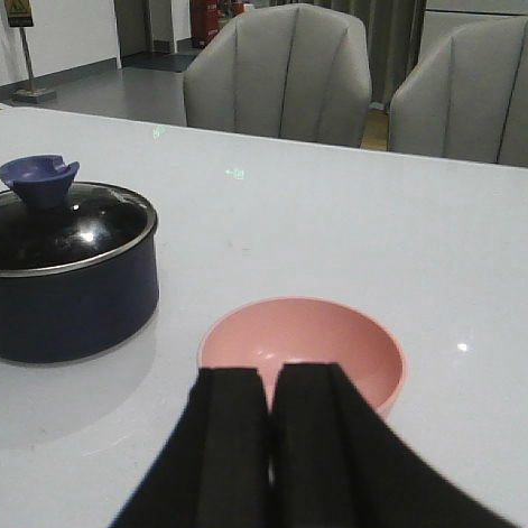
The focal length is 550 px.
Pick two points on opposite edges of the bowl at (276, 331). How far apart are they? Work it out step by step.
Actual size ~ 13.2 cm
Opposite edges: (202, 341), (405, 363)
Size in pixels = sqrt((405 - 202)**2 + (363 - 341)**2) = 204 px
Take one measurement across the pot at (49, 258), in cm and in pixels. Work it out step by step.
Actual size ~ 16.0 cm
Opposite edges: (4, 358), (74, 183)
Size in pixels = sqrt((74 - 4)**2 + (358 - 183)**2) = 188 px
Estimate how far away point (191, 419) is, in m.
0.092
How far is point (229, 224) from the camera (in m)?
0.663
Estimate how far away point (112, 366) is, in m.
0.436
